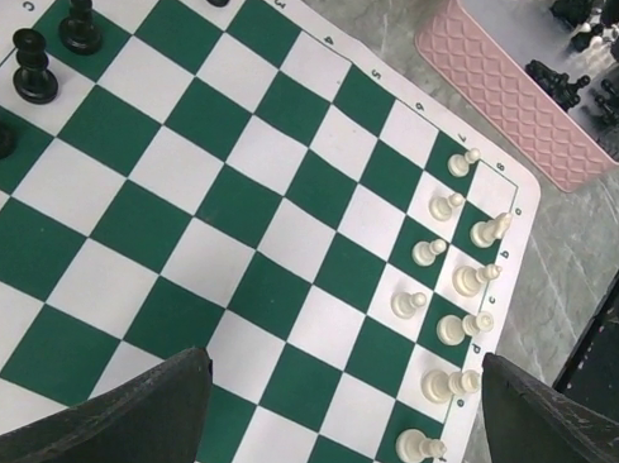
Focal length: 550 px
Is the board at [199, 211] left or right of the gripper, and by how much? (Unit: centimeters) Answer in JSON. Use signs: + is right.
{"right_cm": -8}
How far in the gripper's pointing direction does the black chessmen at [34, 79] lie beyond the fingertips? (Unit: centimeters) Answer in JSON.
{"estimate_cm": 16}
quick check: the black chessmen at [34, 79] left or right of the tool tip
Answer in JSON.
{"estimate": "left"}
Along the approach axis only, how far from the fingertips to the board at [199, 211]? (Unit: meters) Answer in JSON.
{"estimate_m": 0.14}
